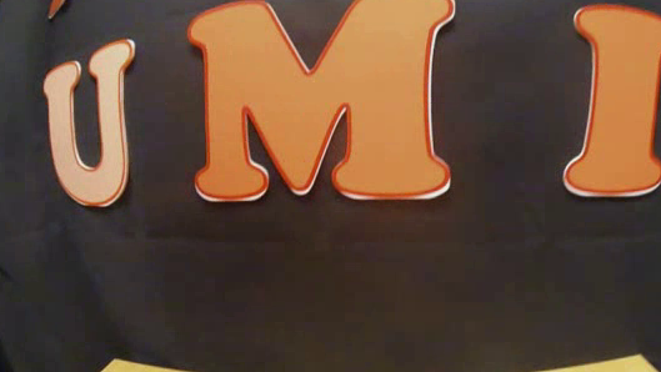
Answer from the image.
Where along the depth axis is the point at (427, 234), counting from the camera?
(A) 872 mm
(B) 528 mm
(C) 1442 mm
B
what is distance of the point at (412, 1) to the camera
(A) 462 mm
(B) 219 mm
A
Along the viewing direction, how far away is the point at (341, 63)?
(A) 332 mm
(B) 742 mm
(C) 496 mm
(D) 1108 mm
C
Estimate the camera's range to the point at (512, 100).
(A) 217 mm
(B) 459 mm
B
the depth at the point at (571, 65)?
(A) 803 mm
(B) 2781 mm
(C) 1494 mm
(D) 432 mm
D
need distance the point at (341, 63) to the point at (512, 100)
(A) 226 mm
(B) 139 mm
A
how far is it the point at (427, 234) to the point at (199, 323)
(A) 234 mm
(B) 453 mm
B
